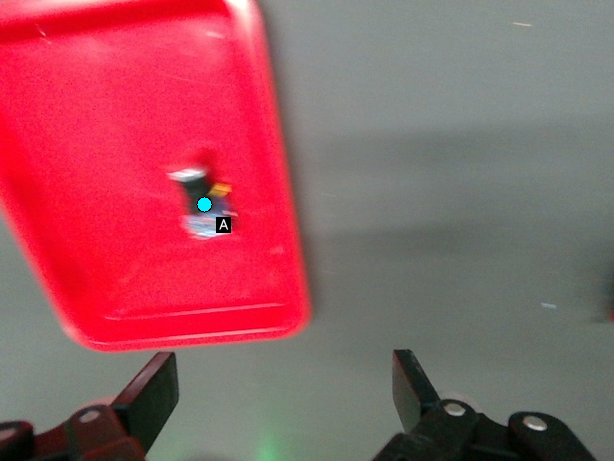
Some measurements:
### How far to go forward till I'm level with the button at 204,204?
Approx. 17.9 cm.

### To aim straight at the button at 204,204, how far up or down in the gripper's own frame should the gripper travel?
Target offset 7.4 cm up.

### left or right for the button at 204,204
Left, I think.

